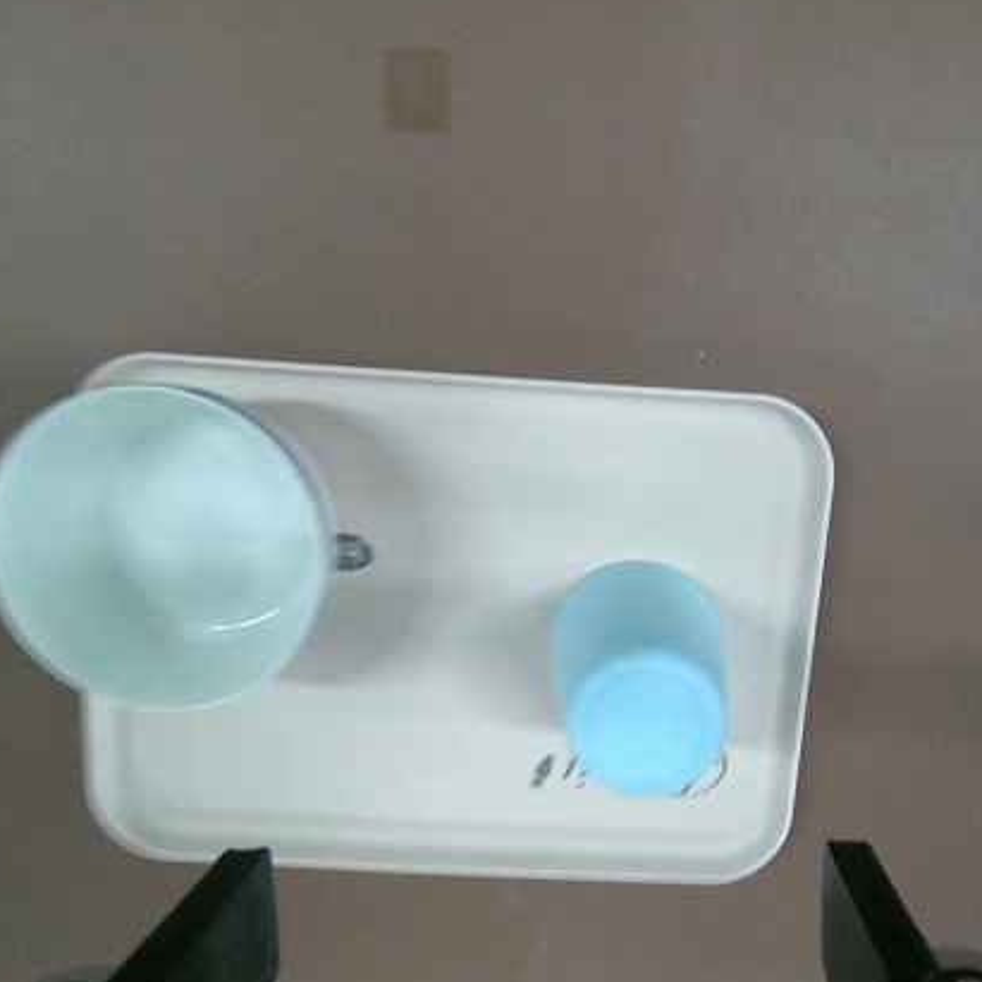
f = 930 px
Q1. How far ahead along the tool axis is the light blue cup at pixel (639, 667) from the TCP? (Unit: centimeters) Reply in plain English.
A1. The approach depth from the fingertips to the light blue cup at pixel (639, 667) is about 15.3 centimeters.

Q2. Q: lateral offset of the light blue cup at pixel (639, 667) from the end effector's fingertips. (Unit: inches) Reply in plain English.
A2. For the fingers to line up with the light blue cup at pixel (639, 667), the hand should shift 0.8 inches right.

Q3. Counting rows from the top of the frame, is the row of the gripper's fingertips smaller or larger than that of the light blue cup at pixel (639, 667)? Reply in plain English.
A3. The row number is larger for the gripper's fingertips.

